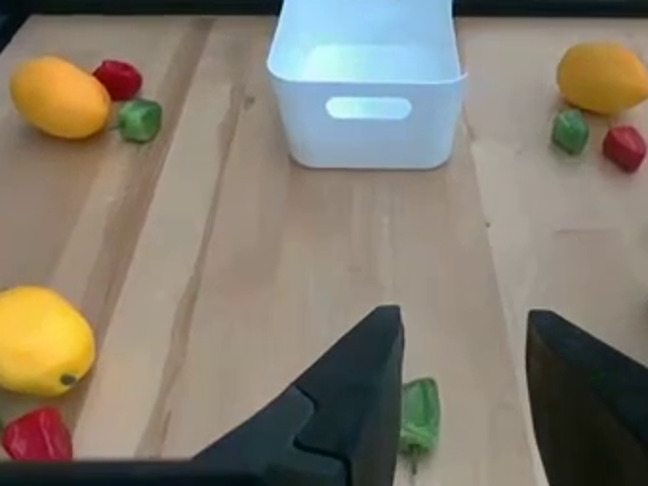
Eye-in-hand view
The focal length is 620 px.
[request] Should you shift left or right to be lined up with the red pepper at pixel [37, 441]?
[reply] left
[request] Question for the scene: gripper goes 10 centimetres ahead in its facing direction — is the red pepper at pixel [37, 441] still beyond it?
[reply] Yes.
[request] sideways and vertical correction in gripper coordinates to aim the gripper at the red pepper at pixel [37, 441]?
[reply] Left 18.8 centimetres; down 14.1 centimetres.
